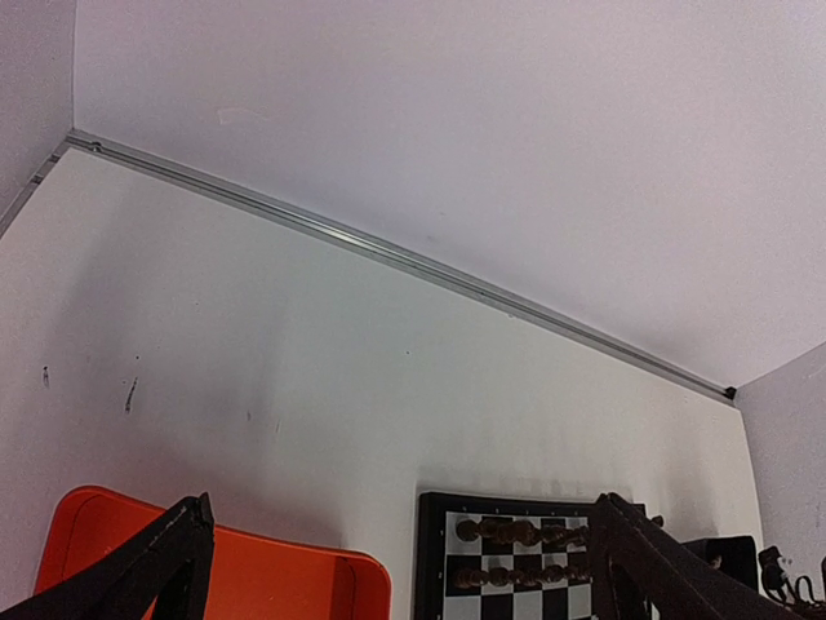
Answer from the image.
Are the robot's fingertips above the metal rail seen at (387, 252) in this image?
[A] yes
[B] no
[B] no
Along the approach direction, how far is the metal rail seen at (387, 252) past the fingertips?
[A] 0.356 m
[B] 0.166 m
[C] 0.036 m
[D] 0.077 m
[A] 0.356 m
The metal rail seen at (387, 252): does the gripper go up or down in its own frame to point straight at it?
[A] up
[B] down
[B] down
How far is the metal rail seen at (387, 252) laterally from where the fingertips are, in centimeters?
Left: 1.4 cm.
